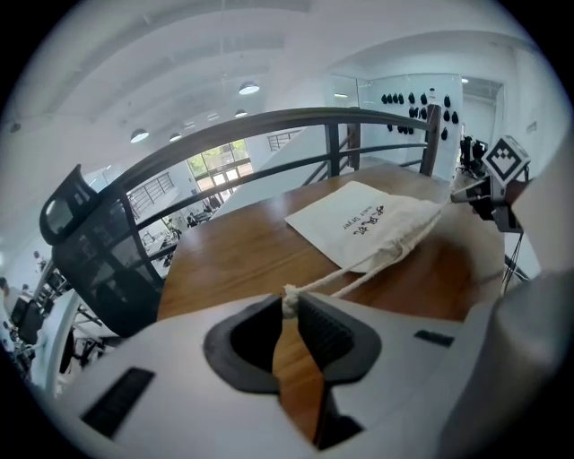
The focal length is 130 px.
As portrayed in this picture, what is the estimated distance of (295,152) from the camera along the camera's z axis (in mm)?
1936

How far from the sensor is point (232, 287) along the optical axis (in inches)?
8.24

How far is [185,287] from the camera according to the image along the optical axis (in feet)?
0.718

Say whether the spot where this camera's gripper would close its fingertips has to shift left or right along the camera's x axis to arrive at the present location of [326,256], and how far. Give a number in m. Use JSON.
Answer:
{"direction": "right", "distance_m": 0.058}

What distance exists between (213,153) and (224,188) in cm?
595.2

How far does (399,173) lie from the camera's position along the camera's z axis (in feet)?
1.503

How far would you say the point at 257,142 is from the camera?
16.887 feet

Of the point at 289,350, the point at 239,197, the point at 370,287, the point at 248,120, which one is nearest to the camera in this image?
the point at 289,350

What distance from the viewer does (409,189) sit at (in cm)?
34.7

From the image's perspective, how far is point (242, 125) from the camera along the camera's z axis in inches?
16.07

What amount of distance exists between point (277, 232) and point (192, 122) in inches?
244.08

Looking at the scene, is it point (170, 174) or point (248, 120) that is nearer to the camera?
point (248, 120)

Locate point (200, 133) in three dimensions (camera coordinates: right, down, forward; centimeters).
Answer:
(-30.5, -33.0, 36.6)

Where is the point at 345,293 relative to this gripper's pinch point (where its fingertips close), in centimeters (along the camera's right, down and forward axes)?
(6.7, 3.2, 4.6)

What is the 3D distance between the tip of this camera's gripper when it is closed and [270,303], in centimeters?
3.0

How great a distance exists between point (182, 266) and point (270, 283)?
229 millimetres

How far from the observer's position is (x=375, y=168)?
534 mm

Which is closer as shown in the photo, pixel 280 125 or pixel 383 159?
pixel 280 125

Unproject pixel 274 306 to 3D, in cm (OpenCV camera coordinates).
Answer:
(-1.0, 5.9, 9.1)

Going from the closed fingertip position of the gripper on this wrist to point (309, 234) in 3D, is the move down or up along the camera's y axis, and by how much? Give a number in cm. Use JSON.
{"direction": "up", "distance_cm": 3.9}

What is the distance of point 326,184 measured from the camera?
0.455 metres

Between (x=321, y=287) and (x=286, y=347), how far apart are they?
0.091 metres

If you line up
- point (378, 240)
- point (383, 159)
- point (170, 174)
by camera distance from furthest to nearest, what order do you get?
point (170, 174)
point (383, 159)
point (378, 240)

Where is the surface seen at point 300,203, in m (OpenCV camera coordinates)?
(0.035, -0.067, 0.380)

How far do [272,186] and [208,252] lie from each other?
187.0cm

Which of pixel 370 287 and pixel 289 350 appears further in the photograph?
pixel 370 287

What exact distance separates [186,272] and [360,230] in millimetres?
378
